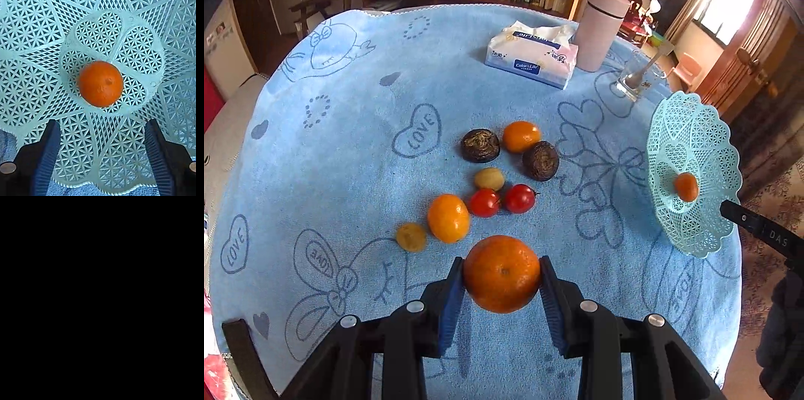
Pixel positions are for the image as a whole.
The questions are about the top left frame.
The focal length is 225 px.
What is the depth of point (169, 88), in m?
0.187
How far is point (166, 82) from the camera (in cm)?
19.2
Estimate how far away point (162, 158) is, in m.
0.088
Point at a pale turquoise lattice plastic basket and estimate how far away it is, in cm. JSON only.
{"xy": [176, 12], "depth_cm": 18.3}
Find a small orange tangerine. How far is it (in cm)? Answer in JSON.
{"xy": [102, 83], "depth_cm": 17.3}
